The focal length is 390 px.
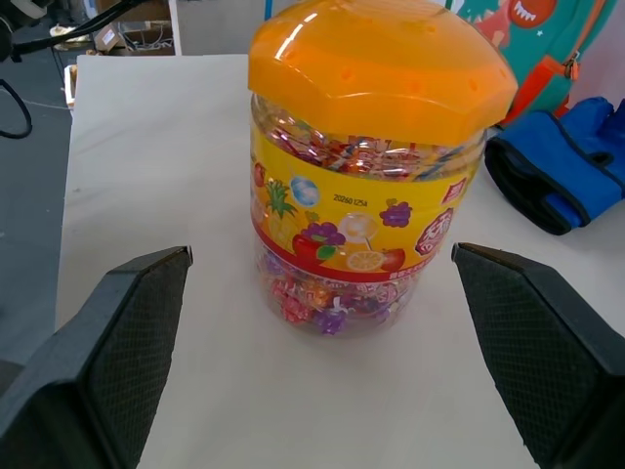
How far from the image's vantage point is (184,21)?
1.01m

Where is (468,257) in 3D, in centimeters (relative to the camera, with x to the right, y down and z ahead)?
(4.1, 0.6, 9.7)

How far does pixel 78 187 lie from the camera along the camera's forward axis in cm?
38.5

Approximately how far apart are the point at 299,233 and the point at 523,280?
0.538 ft

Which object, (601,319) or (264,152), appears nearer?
(601,319)

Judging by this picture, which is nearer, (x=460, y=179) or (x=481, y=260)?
(x=481, y=260)

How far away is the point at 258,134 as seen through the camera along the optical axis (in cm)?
21.9

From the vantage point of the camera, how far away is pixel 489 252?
9.1 centimetres

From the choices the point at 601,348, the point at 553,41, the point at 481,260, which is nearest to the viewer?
the point at 601,348

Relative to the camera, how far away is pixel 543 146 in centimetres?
44.6

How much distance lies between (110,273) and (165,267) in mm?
12

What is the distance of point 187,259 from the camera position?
0.327 ft

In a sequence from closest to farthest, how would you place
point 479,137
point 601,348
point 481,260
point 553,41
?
point 601,348
point 481,260
point 479,137
point 553,41

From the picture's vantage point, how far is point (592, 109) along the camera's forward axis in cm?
54.0

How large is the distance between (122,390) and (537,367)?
72 millimetres

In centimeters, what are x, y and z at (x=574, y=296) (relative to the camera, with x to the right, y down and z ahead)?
(4.8, 1.1, 6.7)

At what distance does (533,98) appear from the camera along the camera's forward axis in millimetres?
570

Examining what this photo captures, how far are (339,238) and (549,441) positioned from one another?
0.535 feet

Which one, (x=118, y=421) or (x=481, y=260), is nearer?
(x=118, y=421)

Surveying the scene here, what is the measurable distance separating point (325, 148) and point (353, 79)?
3.6 centimetres

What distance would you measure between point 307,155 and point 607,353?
0.532 feet

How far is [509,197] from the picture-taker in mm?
452

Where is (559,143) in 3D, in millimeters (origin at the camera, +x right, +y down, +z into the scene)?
(298, -106, 448)
